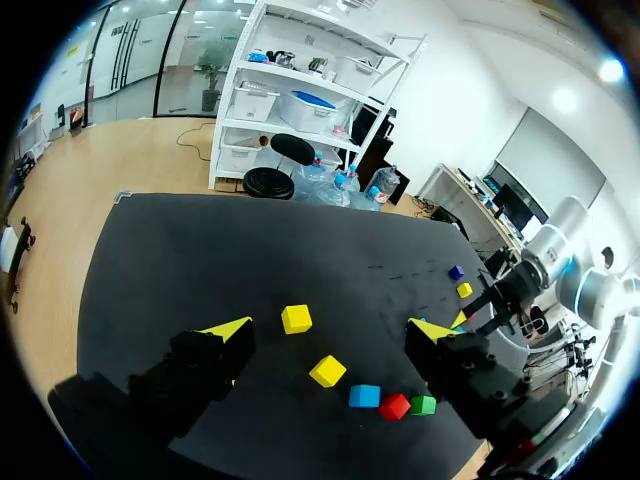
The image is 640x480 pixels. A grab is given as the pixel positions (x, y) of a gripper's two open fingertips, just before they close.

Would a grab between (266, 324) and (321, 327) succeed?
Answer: Yes

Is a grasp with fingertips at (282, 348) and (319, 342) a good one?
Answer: No

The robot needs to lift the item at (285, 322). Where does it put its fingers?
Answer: [[269, 324], [317, 319]]

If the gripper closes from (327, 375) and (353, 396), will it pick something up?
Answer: No

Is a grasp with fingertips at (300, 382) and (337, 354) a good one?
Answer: Yes

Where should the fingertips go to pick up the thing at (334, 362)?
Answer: [[310, 359], [339, 385]]

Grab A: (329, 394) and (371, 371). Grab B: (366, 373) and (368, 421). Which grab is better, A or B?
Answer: B

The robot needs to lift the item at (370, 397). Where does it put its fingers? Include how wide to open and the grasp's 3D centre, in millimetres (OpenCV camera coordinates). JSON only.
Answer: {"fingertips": [[338, 410], [379, 384]], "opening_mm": 75, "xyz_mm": [41, 206, 228]}

